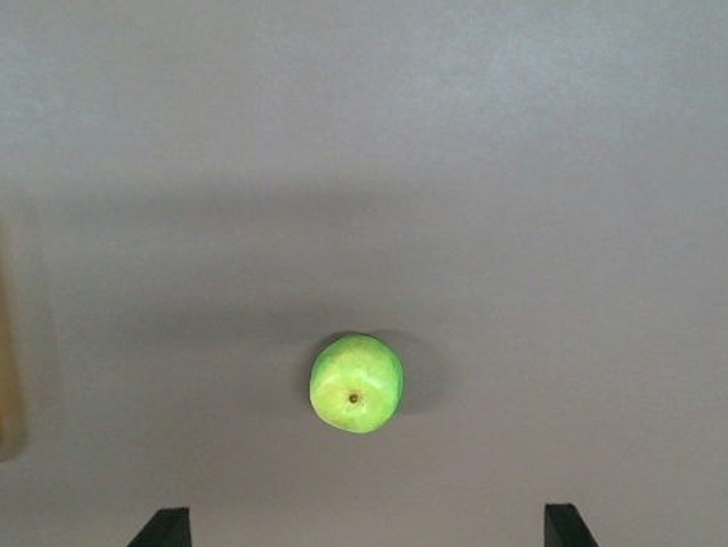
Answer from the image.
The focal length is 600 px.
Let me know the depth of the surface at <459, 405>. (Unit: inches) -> 21.9in.
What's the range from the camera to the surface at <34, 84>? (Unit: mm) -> 515mm.
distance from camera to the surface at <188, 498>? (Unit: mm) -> 602mm.
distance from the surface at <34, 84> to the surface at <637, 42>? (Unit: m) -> 0.490m.
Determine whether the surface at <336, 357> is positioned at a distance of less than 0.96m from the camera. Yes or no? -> Yes.
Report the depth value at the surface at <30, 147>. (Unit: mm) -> 528mm.
